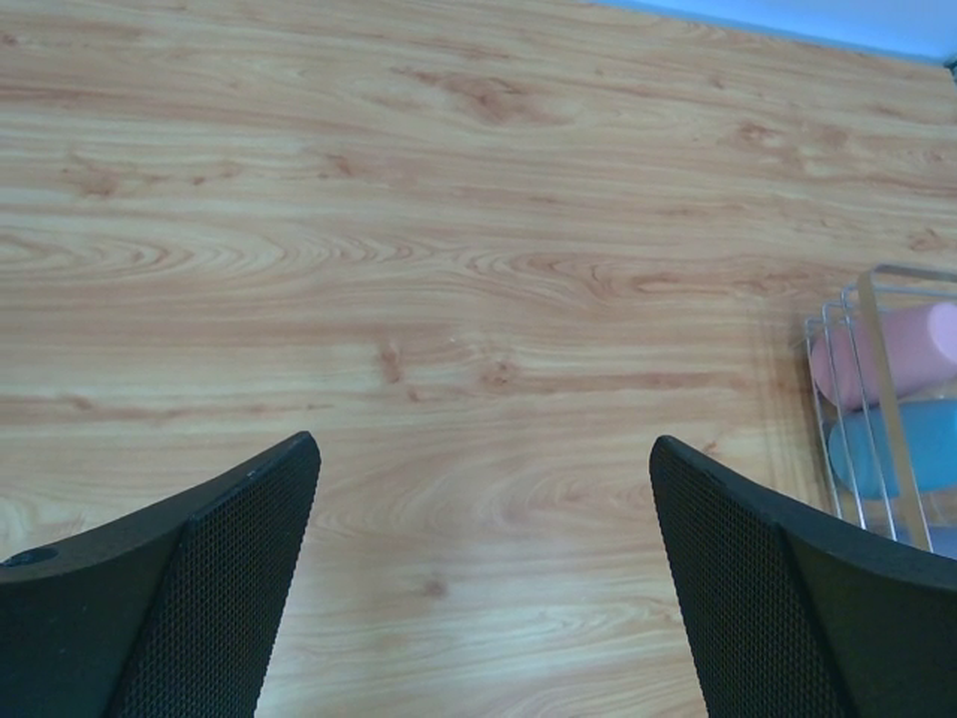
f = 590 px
How far does the pink cup sit to either side of the jaws?

33.2 cm to the right.

How far must the end effector move forward until its tips are level with the dish rack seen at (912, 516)?

10.6 cm.

The dish rack — left of the gripper or not? Yes or no?

No.

how far do I still have to push forward to be even with the pink cup

22.8 cm.

